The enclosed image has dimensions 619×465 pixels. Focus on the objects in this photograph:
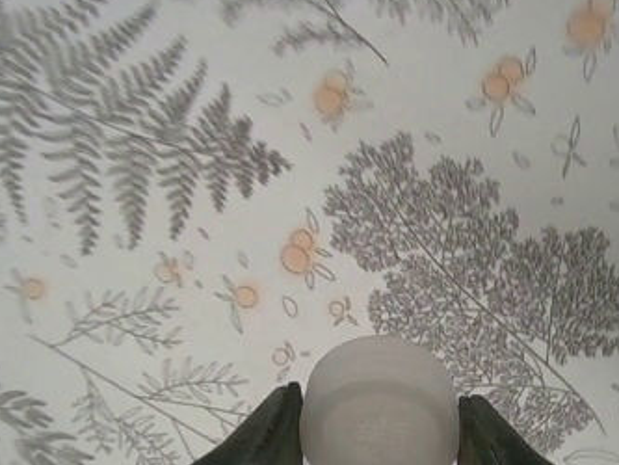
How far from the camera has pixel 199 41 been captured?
11.52 inches

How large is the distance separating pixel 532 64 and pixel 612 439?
0.138 meters

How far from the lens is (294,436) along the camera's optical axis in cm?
12.7

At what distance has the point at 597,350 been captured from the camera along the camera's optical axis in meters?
0.250

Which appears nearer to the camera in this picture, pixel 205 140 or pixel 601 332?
pixel 601 332

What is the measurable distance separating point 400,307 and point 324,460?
0.433 ft

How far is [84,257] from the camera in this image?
0.987 ft

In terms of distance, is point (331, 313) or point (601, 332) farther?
point (331, 313)

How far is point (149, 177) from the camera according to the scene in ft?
0.969

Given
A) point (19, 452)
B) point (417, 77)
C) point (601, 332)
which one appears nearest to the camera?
point (601, 332)

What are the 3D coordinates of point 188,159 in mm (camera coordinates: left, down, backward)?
(46, -27, -292)

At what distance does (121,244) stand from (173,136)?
0.047 metres

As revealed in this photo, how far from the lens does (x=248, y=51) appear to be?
288mm

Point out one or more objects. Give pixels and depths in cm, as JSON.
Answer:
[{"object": "small white cap", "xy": [380, 415], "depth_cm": 13.7}]

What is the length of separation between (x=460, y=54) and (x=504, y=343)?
106mm

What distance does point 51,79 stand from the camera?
0.307 metres

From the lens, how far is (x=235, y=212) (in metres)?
0.286

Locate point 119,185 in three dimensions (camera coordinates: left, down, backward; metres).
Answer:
(0.073, -0.018, -0.298)
